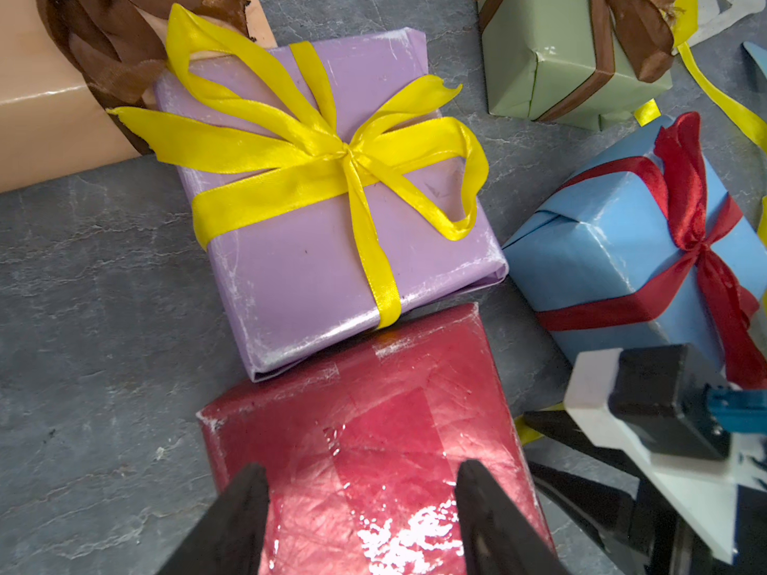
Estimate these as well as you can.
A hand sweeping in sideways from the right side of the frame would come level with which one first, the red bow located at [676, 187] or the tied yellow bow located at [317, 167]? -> the red bow
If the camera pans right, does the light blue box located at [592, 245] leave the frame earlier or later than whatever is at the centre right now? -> later
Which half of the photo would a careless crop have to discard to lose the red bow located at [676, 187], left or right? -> right
